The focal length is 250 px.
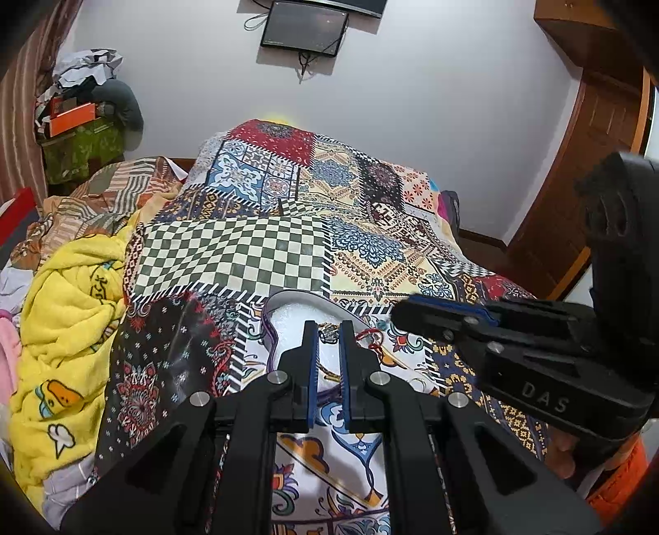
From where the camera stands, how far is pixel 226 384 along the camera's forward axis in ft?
0.579

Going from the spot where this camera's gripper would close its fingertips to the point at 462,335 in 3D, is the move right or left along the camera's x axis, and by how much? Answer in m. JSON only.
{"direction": "right", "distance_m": 0.060}

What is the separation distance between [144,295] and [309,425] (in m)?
0.266

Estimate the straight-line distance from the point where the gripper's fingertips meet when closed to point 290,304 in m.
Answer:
0.109

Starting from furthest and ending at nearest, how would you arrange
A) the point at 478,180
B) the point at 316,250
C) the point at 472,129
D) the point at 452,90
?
1. the point at 478,180
2. the point at 472,129
3. the point at 452,90
4. the point at 316,250

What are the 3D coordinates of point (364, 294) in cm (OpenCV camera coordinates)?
(3.9, 3.3, 28.6)

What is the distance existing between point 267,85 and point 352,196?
0.997 meters

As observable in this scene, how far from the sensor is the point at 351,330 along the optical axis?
4.45 inches

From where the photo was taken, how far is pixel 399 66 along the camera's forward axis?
1059mm

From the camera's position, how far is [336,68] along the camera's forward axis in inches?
41.80

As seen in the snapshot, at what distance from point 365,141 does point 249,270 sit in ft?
4.509

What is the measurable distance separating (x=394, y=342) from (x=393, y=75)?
1.454 m

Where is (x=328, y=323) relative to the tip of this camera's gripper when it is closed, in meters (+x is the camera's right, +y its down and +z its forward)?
(-0.002, 0.018, 0.095)

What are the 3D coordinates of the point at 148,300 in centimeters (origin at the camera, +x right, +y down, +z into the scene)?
(-20.4, 3.9, 22.8)

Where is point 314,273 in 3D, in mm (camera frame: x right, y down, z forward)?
(-18, 10, 288)

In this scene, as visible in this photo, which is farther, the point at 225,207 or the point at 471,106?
the point at 471,106

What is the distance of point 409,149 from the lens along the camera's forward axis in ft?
4.663

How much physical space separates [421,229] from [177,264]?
1.999ft

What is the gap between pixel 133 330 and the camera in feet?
0.685

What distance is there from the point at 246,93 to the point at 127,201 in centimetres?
90.3

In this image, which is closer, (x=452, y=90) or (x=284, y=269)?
(x=284, y=269)

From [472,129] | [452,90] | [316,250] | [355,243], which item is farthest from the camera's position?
[472,129]

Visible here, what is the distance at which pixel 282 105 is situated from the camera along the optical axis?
1179 mm

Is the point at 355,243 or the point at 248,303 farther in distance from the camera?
the point at 355,243

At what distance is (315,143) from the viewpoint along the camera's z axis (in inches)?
28.10

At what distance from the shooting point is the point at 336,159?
0.707m

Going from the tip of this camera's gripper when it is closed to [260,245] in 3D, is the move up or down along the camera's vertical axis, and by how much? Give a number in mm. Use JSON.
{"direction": "up", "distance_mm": 58}
